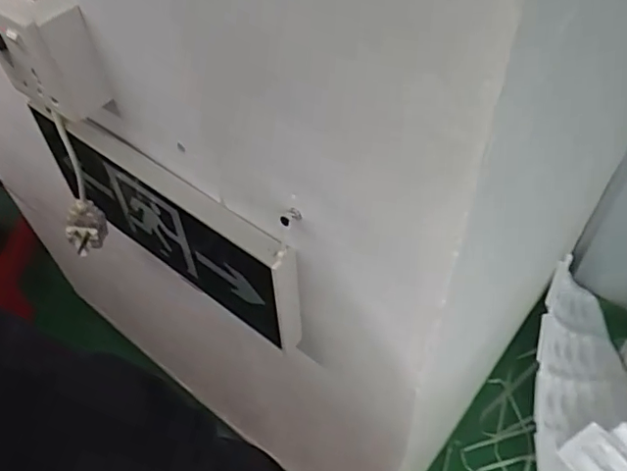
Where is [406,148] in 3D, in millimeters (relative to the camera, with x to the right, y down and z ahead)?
(43, -40, 264)

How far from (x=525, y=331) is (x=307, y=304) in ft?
2.816

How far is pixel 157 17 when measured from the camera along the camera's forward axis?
33.7cm

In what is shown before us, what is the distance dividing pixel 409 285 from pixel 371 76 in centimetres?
19.8

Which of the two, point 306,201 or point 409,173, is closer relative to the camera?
point 409,173

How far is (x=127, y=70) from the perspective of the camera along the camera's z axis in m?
0.408

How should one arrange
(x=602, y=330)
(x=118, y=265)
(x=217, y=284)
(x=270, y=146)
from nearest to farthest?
(x=270, y=146), (x=217, y=284), (x=118, y=265), (x=602, y=330)

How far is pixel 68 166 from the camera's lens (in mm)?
596

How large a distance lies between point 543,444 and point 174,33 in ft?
3.355

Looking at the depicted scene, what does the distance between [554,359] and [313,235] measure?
0.917m

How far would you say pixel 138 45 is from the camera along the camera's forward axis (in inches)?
14.79

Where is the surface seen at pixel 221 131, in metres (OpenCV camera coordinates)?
(-0.063, -0.071, 0.388)

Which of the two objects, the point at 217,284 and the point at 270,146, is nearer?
the point at 270,146

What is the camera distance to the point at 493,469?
116.0cm

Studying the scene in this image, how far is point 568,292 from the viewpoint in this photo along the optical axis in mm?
1256

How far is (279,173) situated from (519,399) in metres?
1.070

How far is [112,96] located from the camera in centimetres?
46.7

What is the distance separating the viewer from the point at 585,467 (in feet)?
3.533

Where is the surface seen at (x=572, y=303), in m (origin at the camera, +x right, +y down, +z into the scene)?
(0.584, 0.153, 1.273)

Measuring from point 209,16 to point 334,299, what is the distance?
0.744 feet

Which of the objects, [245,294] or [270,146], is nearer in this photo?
[270,146]

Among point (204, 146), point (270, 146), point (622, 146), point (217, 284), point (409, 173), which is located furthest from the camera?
point (622, 146)

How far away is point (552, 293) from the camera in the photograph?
1.172 m
